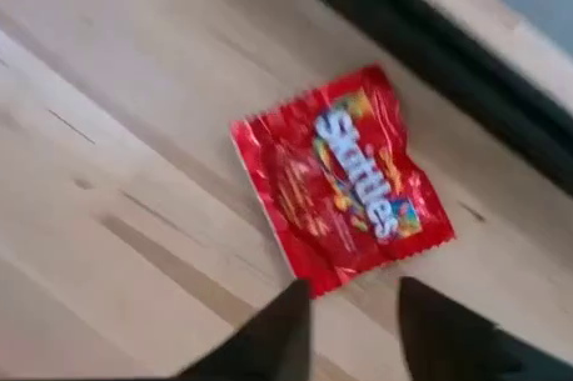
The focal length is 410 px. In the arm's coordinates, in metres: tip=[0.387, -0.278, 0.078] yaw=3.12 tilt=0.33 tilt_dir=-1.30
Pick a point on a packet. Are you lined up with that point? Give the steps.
Packet: pixel (339, 175)
Spot straight below the gripper: (361, 261)
Offset right in the picture ≈ -0.010 m
Offset up in the picture ≈ 0.037 m
Picture right, in the arm's axes = (cos(yaw), sin(yaw)) = (cos(3.12), sin(3.12)) = (-1.000, 0.022)
Picture up, in the arm's axes = (-sin(yaw), cos(yaw)) = (-0.022, -1.000)
Move = offset right × picture right + offset up × picture up = -0.010 × (-1.000, 0.022) + 0.037 × (-0.022, -1.000) = (0.009, -0.037) m
Goal = tip + move = (0.387, -0.278) + (0.009, -0.037) = (0.396, -0.315) m
Distance to move = √(0.009² + (-0.037)²) = 0.038 m
Lined up (within 0.02 m)? 0.038 ≥ 0.02, so no
